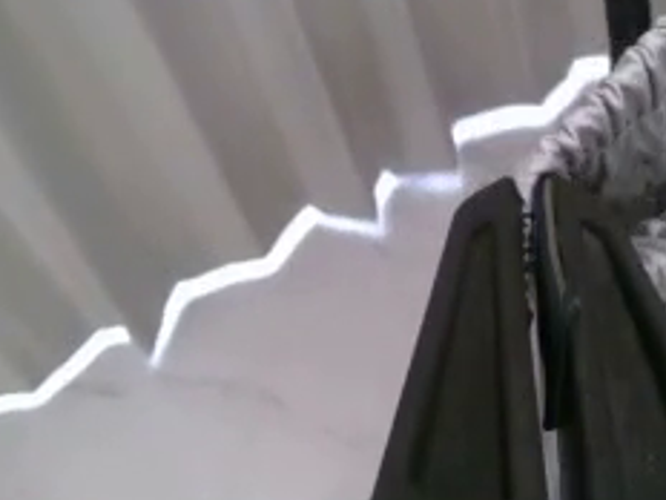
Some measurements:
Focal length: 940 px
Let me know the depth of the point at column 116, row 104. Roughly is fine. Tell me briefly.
The point at column 116, row 104 has a depth from the camera of 1.4 meters.

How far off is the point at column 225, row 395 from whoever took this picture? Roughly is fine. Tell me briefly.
The z-distance from the camera to the point at column 225, row 395 is 1.4 meters.

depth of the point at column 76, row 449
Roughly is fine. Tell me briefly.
The depth of the point at column 76, row 449 is 1.4 meters.

